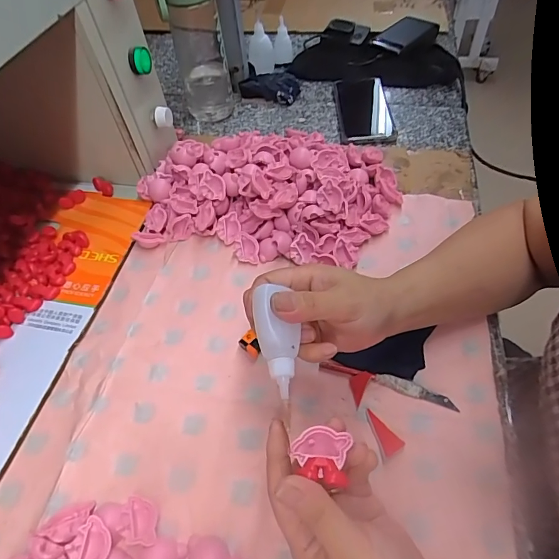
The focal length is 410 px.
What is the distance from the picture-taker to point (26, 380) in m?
0.373

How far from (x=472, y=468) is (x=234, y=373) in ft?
0.685

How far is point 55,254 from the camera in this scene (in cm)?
44.9

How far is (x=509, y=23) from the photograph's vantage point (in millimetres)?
1588

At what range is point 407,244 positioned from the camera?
1.499 feet

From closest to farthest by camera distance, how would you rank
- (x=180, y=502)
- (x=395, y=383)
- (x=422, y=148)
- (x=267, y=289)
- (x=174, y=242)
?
(x=267, y=289)
(x=180, y=502)
(x=395, y=383)
(x=174, y=242)
(x=422, y=148)

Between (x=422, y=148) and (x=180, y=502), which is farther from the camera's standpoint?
(x=422, y=148)

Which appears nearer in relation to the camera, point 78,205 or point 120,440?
point 120,440

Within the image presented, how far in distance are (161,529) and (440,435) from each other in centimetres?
22.6

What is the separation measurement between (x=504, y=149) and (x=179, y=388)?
2.013 m

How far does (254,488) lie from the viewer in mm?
316

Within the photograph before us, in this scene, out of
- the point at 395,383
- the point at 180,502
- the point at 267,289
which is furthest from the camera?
the point at 395,383

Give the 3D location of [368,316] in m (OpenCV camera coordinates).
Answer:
(0.062, 0.026, 0.288)

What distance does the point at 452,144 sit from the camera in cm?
56.0

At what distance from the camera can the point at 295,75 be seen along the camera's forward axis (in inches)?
26.62

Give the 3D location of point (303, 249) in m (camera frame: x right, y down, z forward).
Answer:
(0.027, -0.033, 0.451)

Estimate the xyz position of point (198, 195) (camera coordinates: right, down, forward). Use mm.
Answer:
(-93, -97, 474)

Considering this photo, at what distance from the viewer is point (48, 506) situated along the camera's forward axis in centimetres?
31.8

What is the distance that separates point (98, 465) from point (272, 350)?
0.193 metres

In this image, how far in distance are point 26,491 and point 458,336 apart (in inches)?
15.44

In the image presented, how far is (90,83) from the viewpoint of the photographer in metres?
0.419

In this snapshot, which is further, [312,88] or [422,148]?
[312,88]

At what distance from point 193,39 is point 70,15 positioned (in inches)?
19.21
